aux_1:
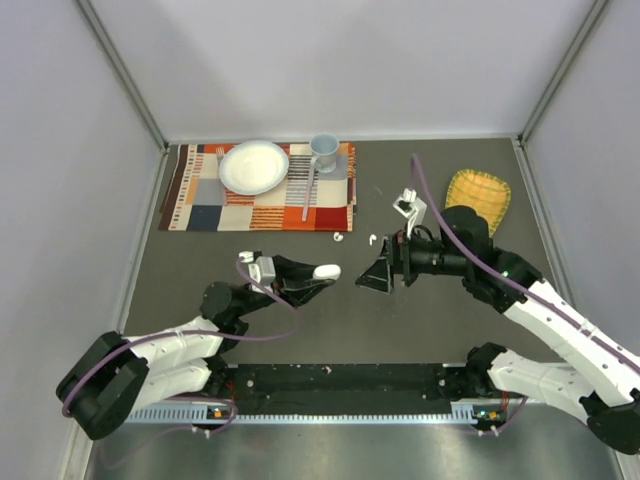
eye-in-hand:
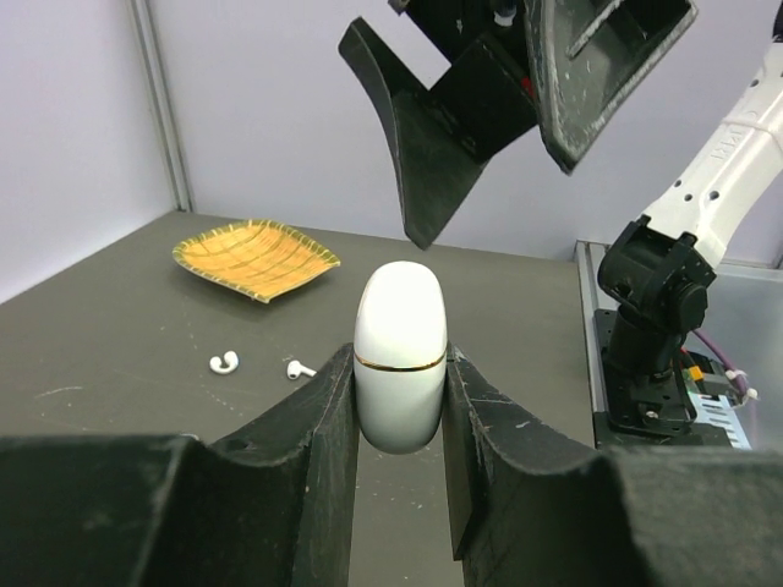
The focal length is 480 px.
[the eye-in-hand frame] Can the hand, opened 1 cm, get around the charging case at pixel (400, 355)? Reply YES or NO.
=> NO.
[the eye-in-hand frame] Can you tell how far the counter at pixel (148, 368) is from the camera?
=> About 49.2 cm.
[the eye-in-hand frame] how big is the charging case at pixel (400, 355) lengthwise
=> About 4.8 cm.
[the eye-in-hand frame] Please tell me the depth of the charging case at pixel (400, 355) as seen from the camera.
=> About 10.6 cm.
